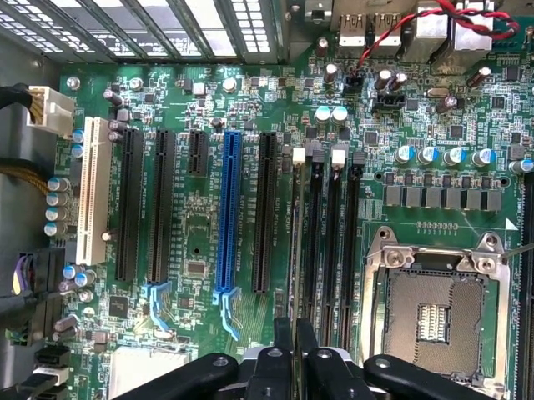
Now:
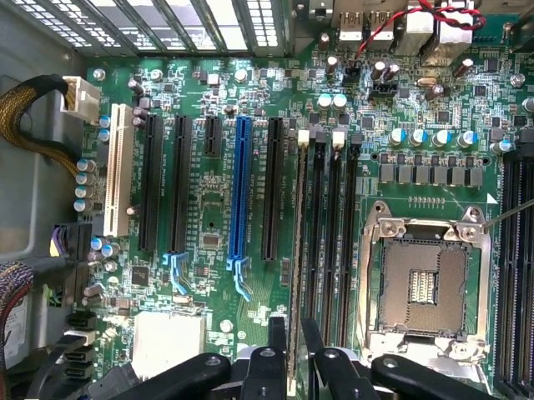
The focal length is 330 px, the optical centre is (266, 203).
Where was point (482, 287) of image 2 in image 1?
[501, 324]
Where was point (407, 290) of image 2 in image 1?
[415, 327]
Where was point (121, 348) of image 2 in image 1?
[97, 387]
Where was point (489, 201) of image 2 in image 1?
[508, 227]
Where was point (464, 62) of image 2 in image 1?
[481, 71]
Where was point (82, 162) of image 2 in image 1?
[53, 181]
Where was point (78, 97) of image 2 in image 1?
[47, 109]
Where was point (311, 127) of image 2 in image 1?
[308, 143]
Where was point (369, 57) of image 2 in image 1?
[372, 64]
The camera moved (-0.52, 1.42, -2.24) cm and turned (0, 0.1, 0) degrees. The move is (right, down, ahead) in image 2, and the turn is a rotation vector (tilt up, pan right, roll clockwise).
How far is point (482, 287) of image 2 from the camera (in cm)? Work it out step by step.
Same point in image 1: (501, 324)
Lens distortion: small
Corrected for the turn = (501, 324) rotated by (0, -0.1, 0) degrees = (500, 324)
Parallax in y = 324 - 287 = 37 px
Pixels from centre = 324 - 203 = 121 px
Depth = (focal length * move down - pixels from centre * move ahead) / parallax = (330 * 1.42 - 121 * (-2.24)) / 37 = (468.6 - (-271.04)) / 37 = 739.64 / 37 = 20.0 cm
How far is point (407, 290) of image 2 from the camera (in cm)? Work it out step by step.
Same point in image 1: (415, 327)
Lens distortion: small
Corrected for the turn = (415, 327) rotated by (0, -0.1, 0) degrees = (414, 327)
Parallax in y = 327 - 290 = 37 px
Pixels from centre = 327 - 203 = 124 px
Depth = (focal length * move down - pixels from centre * move ahead) / parallax = (330 * 1.42 - 124 * (-2.24)) / 37 = (468.6 - (-277.76)) / 37 = 746.36 / 37 = 20.2 cm
